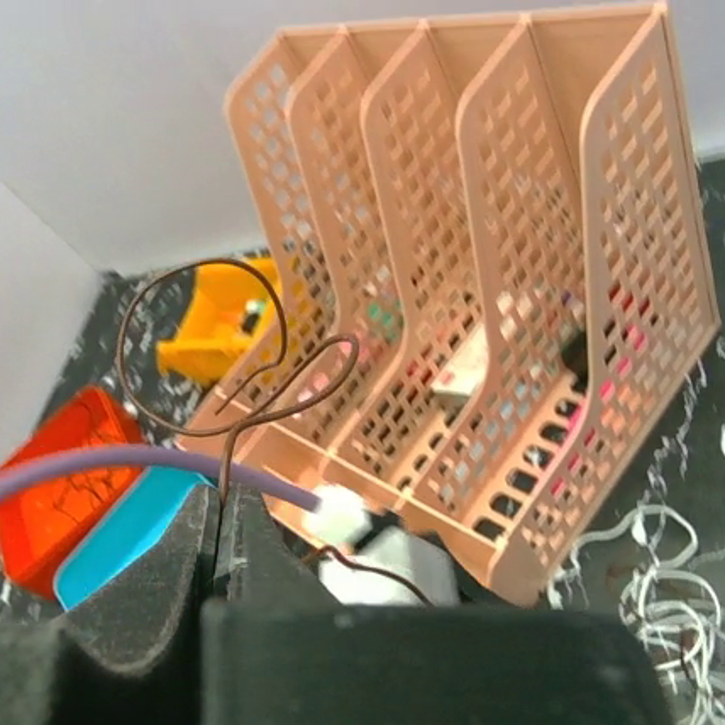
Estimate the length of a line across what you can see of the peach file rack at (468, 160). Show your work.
Physical size ≈ 36.4 cm
Opposite edges: (280, 273), (717, 317)
Size in the image = √((717 - 280)² + (317 - 273)²) = 439 px
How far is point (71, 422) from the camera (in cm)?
88.9
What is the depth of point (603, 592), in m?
0.502
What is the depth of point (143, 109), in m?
0.845
